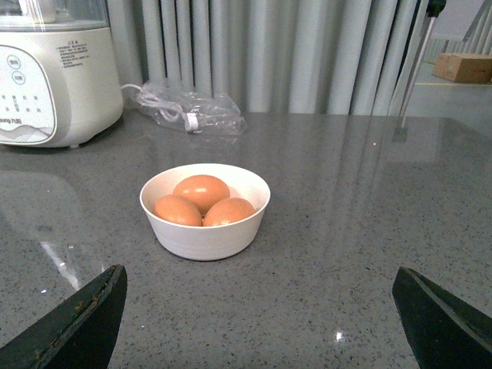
Q1. Measured only along the gripper's pointing direction, how far away from the fingertips is the smooth orange-brown egg seen at (230, 210)? Use mm.
A1. About 165 millimeters along the axis.

Q2. Please say distance from gripper finger tip until the white bowl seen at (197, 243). Use mm.
A2. Around 174 millimeters to the white bowl.

Q3. For alignment with the smooth orange-brown egg seen at (230, 210), what lateral step should the arm take? Use mm.
A3. 6 millimeters left, roughly.

